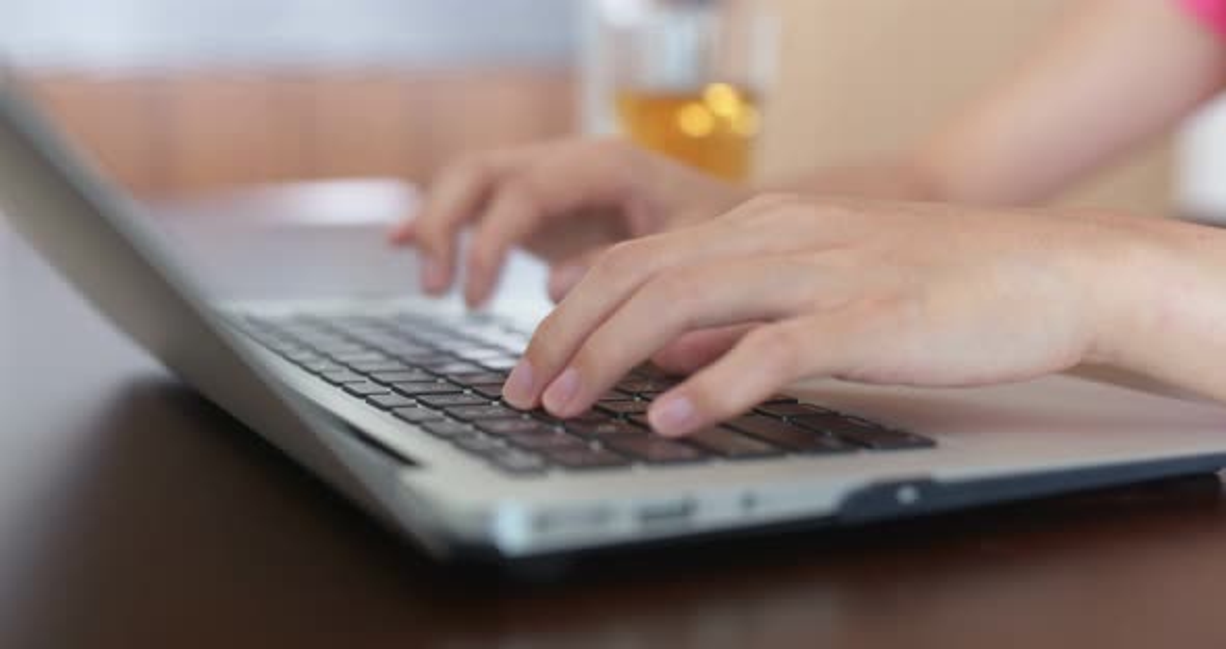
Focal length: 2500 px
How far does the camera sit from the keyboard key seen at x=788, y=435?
25.2 in
